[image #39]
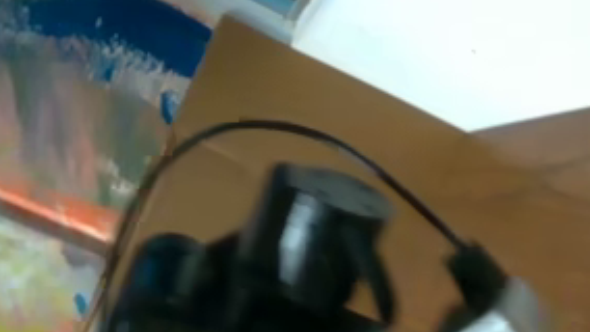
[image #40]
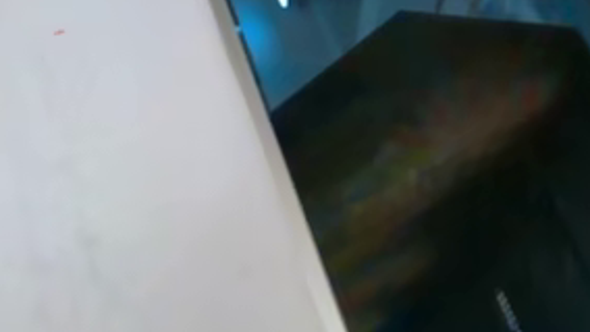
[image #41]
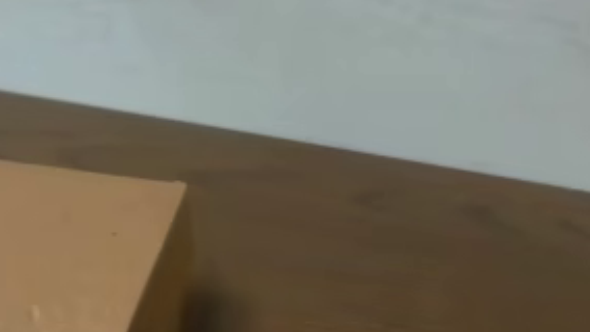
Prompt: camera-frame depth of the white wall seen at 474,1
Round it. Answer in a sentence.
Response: I'd estimate 22 inches.

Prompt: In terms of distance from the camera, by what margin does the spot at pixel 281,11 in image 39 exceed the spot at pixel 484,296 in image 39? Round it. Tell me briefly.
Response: 33 inches more distance.

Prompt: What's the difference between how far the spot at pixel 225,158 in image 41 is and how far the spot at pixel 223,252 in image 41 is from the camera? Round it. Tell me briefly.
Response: Looks like 5 inches.

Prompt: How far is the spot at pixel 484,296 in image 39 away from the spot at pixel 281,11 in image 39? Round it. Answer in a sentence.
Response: I'd say 36 inches.

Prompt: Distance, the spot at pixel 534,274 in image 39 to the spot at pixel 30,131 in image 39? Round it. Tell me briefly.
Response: About 32 inches, straight-line.

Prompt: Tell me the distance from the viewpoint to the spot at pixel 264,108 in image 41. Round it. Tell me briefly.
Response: Approximately 25 inches.

